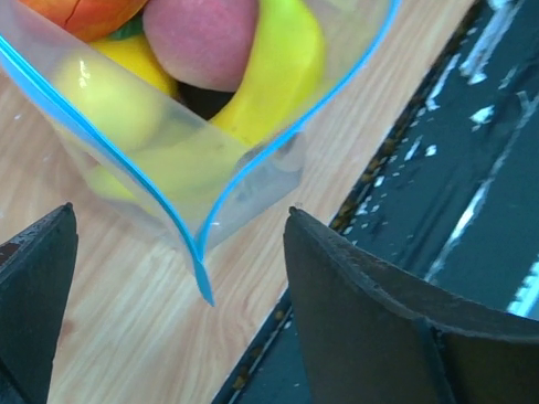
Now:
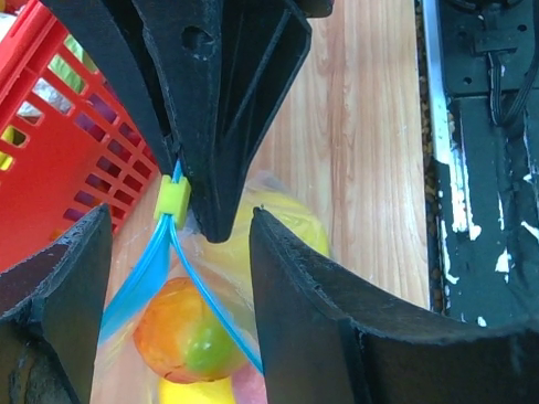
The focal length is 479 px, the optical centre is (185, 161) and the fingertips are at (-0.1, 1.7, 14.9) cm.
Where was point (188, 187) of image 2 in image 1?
out of view
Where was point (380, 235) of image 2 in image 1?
[395, 38]
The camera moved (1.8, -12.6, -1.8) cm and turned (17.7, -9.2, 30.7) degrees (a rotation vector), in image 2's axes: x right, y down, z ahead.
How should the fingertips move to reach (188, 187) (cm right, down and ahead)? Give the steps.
In image 1: out of view, so can't triangulate
Depth by eye ≈ 14.6 cm
Right of the camera = (x − centre x) × depth / focal length = (188 − 185) × 14.6 / 479 = 0.1 cm
Down from the camera = (y − centre y) × depth / focal length = (187 − 161) × 14.6 / 479 = 0.8 cm
Offset = (right, down, depth) − fingertips = (0.1, 0.8, 14.6) − (-0.1, 1.7, 14.9) = (0.2, -0.9, -0.3) cm
Between the fingers? maybe
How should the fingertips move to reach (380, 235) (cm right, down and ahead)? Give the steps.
In image 1: (395, 38)
Lens distortion: small
Without the rotation = (395, 38) rotated by (-17.7, 9.2, -30.7) degrees = (416, 68)
Parallax in y = 68 − 235 = -167 px
Pixels from centre = 68 − 161 = -93 px
Depth = (focal length × move down − pixels from centre × move ahead) / parallax = (479 × (-12.6) − (-93) × (-1.8)) / (-167) = (-6035.4 − 167.4) / (-167) = -6202.8 / (-167) = 37.1 cm
Right of the camera = (x − centre x) × depth / focal length = (380 − 185) × 37.1 / 479 = 15.1 cm
Down from the camera = (y − centre y) × depth / focal length = (235 − 161) × 37.1 / 479 = 5.7 cm
Offset = (right, down, depth) − fingertips = (15.1, 5.7, 37.1) − (-0.1, 1.7, 14.9) = (15.2, 4.0, 22.2) cm
Between the fingers? no
